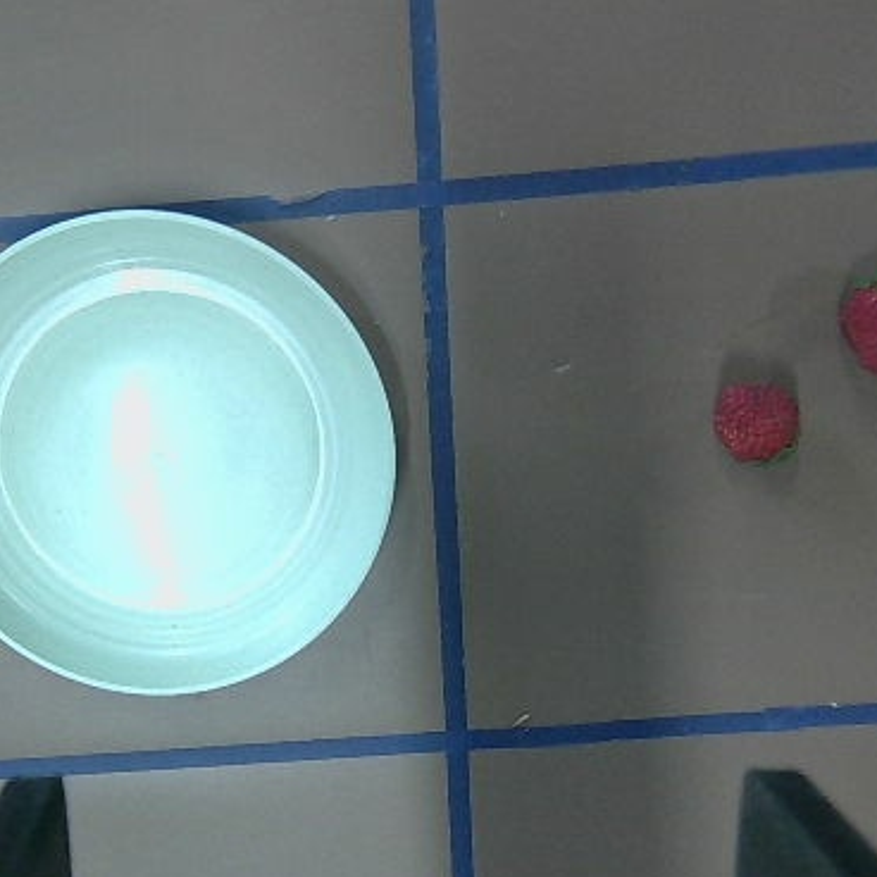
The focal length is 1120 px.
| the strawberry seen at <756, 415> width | 3.1 cm |
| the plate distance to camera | 46.2 cm |
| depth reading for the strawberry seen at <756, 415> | 43.2 cm |
